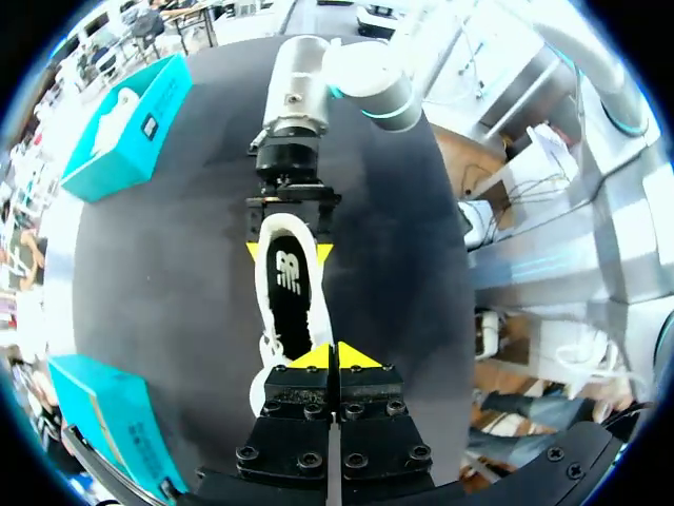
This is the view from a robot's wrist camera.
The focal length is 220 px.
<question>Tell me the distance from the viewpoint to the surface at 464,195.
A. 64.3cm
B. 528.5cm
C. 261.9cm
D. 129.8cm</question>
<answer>D</answer>
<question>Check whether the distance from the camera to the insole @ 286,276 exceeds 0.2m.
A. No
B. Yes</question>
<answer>B</answer>
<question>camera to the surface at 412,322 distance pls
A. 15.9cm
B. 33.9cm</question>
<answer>B</answer>
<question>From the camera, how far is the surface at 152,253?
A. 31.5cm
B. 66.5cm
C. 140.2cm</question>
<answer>A</answer>
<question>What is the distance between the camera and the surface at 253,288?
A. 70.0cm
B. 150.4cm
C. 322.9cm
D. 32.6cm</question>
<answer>D</answer>
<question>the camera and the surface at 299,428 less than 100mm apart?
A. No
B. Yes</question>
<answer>B</answer>
